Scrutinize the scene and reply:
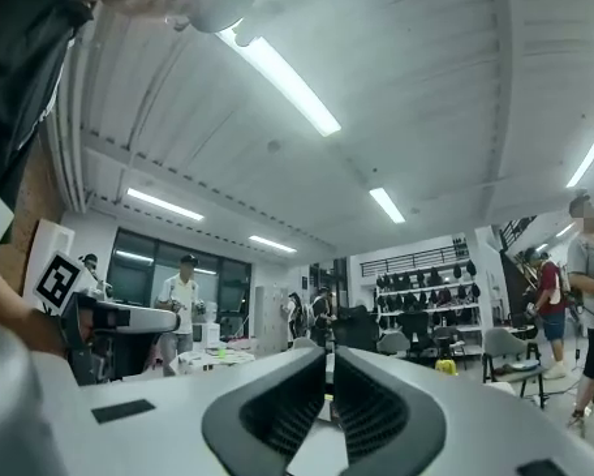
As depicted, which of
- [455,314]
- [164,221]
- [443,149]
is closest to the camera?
[443,149]

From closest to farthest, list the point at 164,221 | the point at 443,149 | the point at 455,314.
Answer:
the point at 443,149
the point at 455,314
the point at 164,221

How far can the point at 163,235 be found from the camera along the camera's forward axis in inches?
155.01

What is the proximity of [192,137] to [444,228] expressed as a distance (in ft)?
14.334

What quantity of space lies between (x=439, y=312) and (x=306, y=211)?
2887mm

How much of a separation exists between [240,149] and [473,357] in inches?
185.32

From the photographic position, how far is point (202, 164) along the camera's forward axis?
242.6 centimetres

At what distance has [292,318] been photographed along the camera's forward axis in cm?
432.4

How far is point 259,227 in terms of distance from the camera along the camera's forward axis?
145.73 inches

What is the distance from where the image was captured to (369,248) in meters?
4.595

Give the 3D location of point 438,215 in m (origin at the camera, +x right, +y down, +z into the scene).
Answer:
(2.539, -0.449, 3.011)

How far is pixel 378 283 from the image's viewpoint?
3471 mm

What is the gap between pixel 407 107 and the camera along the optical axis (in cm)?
148.4

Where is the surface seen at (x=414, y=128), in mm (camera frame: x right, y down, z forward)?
(1154, -1160, 1666)

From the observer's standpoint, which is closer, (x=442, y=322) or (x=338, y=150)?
(x=338, y=150)

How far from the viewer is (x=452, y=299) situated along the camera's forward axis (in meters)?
2.545

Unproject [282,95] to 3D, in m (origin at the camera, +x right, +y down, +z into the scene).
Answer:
(-0.173, -1.246, 1.576)

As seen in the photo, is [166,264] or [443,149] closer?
[443,149]

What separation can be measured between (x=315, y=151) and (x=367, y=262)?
3884 millimetres

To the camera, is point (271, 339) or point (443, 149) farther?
point (271, 339)

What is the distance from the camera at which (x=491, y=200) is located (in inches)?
85.23

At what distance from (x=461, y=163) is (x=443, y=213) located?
1268 millimetres

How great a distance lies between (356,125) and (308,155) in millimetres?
657
